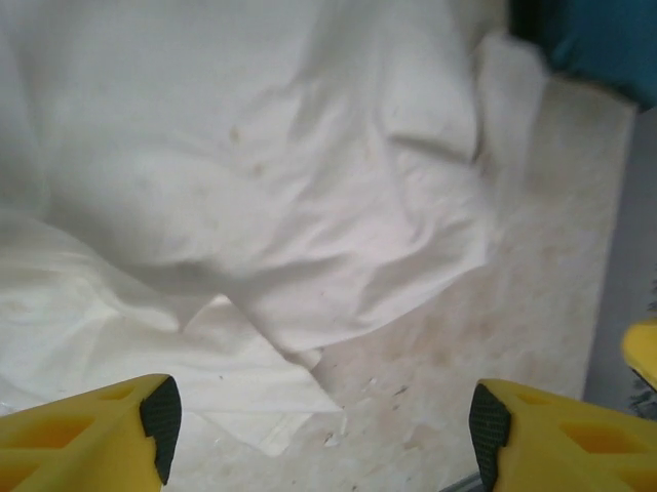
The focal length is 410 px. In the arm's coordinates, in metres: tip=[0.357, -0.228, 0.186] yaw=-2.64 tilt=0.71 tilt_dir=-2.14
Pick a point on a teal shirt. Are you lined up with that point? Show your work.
Teal shirt: pixel (601, 41)
Where the gripper would land, going straight down: (149, 278)
Offset right in the picture ~ 0.370 m
Offset up in the picture ~ 0.182 m
Picture right, in the arm's axes = (cos(yaw), sin(yaw)) = (cos(-2.64), sin(-2.64)) = (-0.877, -0.481)
Picture up, in the arm's axes = (-sin(yaw), cos(yaw)) = (0.481, -0.877)
Move = offset right * picture right + offset up * picture up = 0.370 * (-0.877, -0.481) + 0.182 * (0.481, -0.877) = (-0.237, -0.338) m
Target = tip + move = (0.357, -0.228) + (-0.237, -0.338) = (0.120, -0.566) m
Distance to move = sqrt((-0.237)**2 + (-0.338)**2) = 0.413 m
Lined up (within 0.02 m)? 0.413 >= 0.02, so no
